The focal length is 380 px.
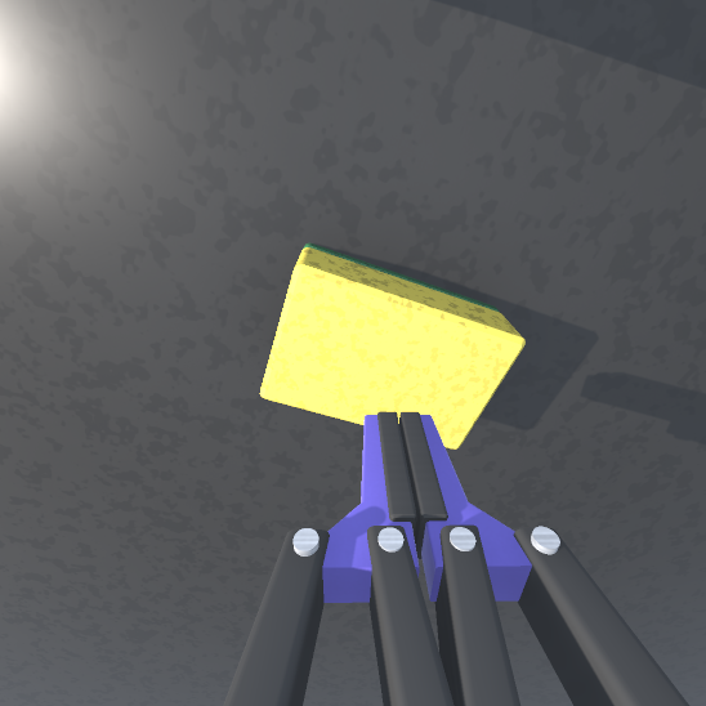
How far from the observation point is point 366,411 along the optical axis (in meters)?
0.151

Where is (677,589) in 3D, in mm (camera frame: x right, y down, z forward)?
(233, 170, 271)

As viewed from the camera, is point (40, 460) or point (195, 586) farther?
point (195, 586)

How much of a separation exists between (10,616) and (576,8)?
47.3 cm

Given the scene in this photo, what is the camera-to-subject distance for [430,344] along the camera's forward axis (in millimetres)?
136

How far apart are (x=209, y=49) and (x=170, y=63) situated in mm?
14

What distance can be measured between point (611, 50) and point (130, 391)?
23.2 centimetres

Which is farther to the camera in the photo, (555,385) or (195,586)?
(195,586)

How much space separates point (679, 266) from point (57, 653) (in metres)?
0.495

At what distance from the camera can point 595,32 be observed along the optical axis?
0.121 metres

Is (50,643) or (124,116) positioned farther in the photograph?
(50,643)

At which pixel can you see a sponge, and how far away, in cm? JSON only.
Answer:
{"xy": [385, 345], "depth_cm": 13.6}

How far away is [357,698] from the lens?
355mm

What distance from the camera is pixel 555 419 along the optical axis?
0.196 metres

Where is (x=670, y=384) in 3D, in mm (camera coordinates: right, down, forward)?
(156, 16, 186)

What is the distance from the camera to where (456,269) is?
6.19 inches

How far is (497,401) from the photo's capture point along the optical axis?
190mm

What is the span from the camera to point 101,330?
0.556 feet
